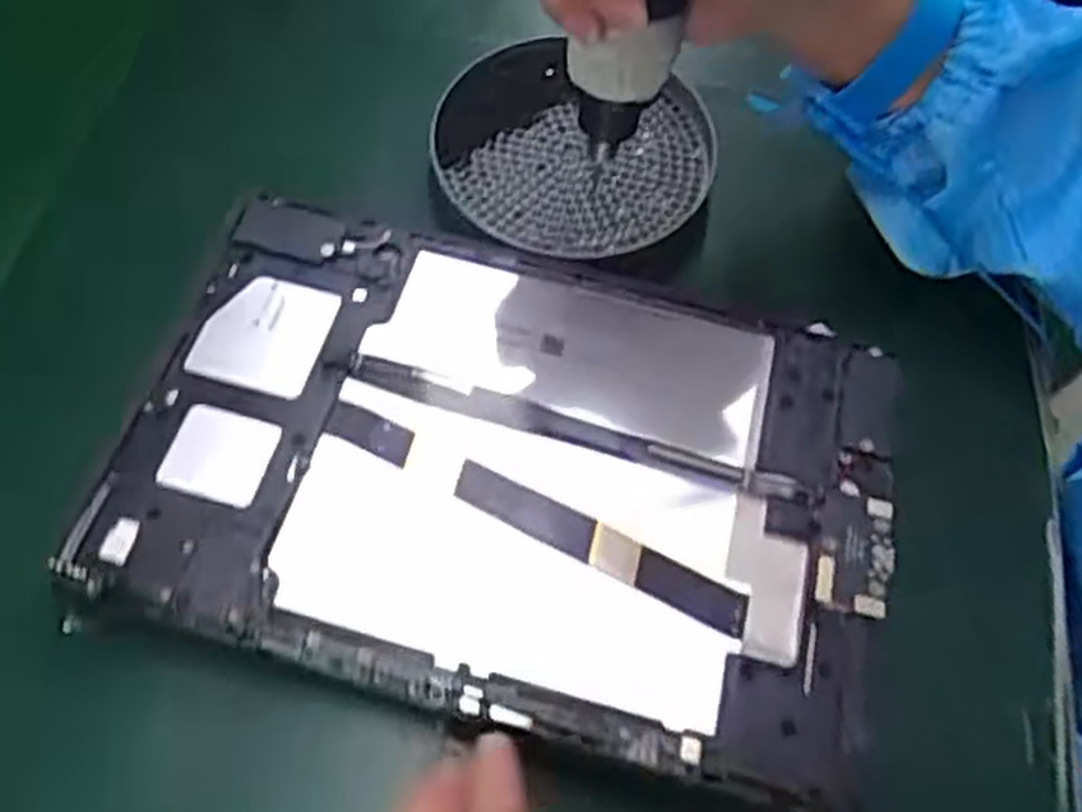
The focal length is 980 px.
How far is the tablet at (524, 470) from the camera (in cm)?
32.1
